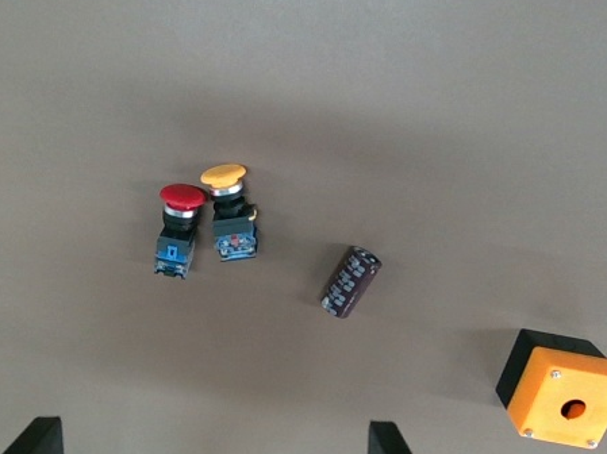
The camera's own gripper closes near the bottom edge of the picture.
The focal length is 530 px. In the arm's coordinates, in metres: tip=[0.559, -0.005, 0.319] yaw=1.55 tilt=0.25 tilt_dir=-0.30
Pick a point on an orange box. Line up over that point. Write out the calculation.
Orange box: pixel (563, 392)
Where the gripper would land: (263, 186)
Gap right in the picture ≈ 0.263 m
Gap up in the picture ≈ -0.166 m
Picture right, in the arm's axes = (cos(yaw), sin(yaw)) = (cos(1.55), sin(1.55)) = (0.021, 1.000)
Picture up, in the arm's axes = (-sin(yaw), cos(yaw)) = (-1.000, 0.021)
Move = gap right × picture right + gap up × picture up = 0.263 × (0.021, 1.000) + (-0.166) × (-1.000, 0.021) = (0.172, 0.260) m
Target = tip + move = (0.559, -0.005) + (0.172, 0.260) = (0.731, 0.255) m
Length of the move = √(0.172² + 0.260²) = 0.312 m
Lined up already (within 0.02 m)? 0.312 ≥ 0.02, so no
